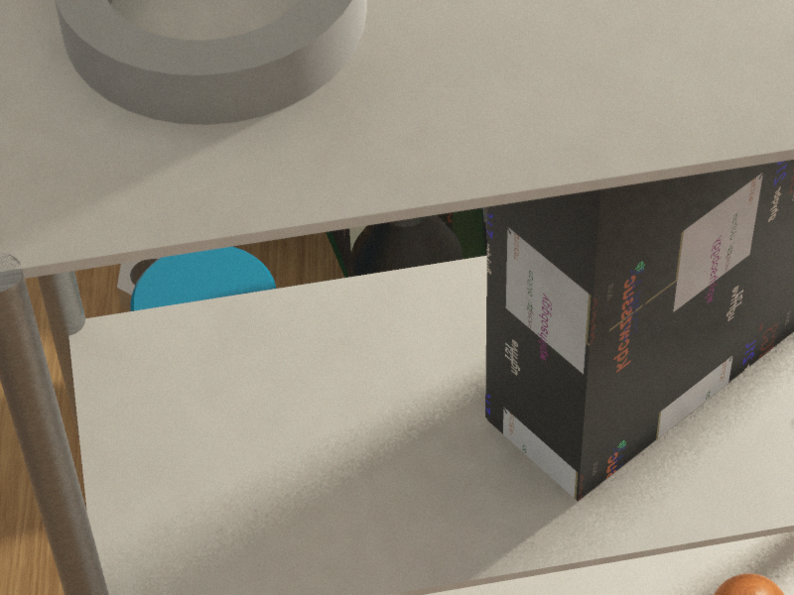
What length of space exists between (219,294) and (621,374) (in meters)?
0.362

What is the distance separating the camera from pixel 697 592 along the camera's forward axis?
115.3cm

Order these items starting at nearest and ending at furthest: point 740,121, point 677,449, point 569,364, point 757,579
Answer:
1. point 740,121
2. point 569,364
3. point 677,449
4. point 757,579

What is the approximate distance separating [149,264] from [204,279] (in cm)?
14.2

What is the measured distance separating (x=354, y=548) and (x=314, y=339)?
11.4cm

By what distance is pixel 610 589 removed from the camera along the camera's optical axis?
115.6 centimetres

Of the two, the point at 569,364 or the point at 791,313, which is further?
the point at 791,313

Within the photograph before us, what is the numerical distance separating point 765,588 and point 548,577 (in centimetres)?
12.4

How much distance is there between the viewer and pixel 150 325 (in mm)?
970

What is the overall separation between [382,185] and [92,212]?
96mm

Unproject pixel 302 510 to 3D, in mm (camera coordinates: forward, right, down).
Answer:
(904, -41, 92)

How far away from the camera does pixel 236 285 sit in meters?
1.163

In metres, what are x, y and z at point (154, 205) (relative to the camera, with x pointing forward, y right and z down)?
(0.690, -0.080, -0.030)

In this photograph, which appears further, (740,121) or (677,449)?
(677,449)

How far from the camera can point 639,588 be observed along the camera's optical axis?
115.6cm

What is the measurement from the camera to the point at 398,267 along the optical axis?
1124 mm

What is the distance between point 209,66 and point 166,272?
1.584ft

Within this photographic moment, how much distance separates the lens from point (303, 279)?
51.50 inches

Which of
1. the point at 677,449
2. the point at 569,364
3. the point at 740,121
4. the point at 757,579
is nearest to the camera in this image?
the point at 740,121

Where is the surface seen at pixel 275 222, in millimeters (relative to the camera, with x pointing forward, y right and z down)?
(684, -40, -25)

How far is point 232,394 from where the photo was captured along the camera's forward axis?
3.097ft

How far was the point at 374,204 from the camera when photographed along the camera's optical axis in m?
0.688

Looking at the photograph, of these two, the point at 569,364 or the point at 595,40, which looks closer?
the point at 595,40
